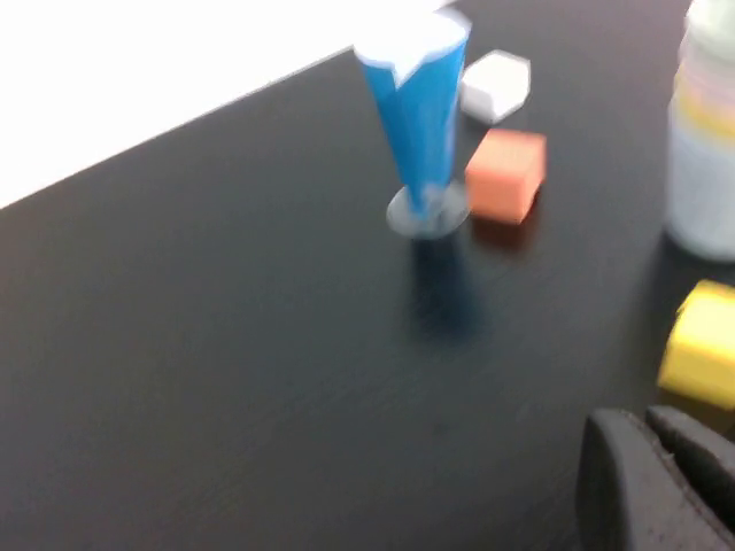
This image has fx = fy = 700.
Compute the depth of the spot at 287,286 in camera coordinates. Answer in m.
0.41 metres
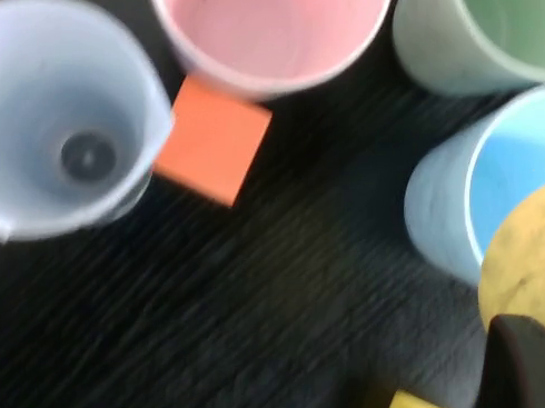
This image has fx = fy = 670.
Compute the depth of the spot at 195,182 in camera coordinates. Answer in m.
0.26 metres
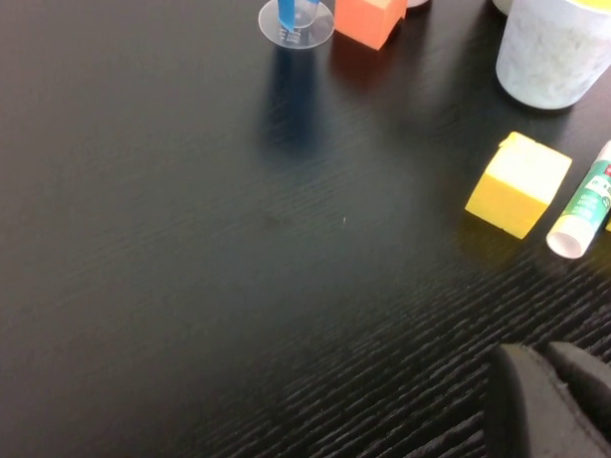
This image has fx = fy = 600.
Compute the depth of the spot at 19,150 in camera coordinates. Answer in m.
0.34 metres
